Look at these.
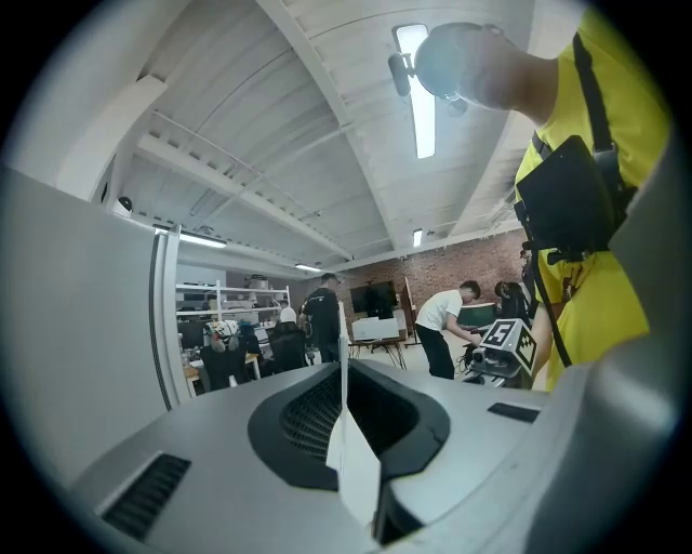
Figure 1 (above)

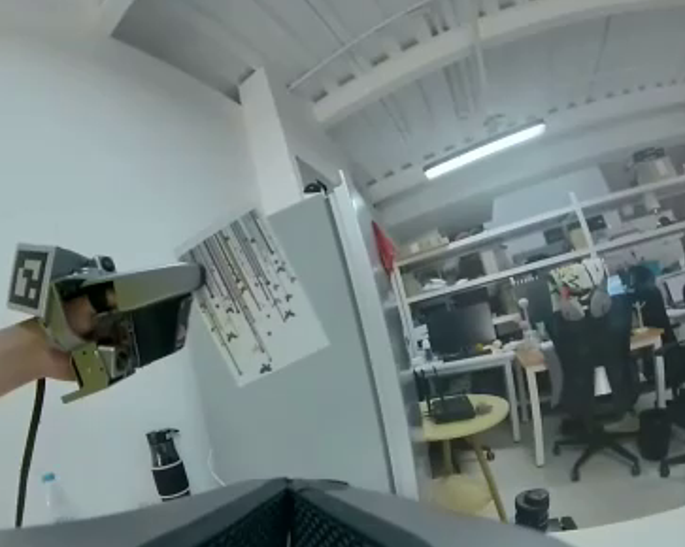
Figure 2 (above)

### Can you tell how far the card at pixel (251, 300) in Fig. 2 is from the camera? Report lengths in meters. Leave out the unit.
0.23

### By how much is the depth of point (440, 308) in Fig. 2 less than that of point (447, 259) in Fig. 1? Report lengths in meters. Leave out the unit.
1.14

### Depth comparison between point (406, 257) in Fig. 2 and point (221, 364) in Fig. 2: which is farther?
point (406, 257) in Fig. 2

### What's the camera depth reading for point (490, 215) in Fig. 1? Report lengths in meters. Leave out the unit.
3.66

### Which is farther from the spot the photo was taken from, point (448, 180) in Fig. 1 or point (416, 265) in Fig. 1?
point (416, 265) in Fig. 1

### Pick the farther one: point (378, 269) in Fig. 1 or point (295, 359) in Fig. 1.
point (378, 269) in Fig. 1

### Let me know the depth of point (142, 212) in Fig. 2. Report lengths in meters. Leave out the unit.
0.85

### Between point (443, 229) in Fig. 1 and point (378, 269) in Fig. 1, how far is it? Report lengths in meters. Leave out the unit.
2.40

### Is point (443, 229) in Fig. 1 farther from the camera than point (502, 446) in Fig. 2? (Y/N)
Y

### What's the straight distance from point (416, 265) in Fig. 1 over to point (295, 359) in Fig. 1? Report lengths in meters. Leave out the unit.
4.42

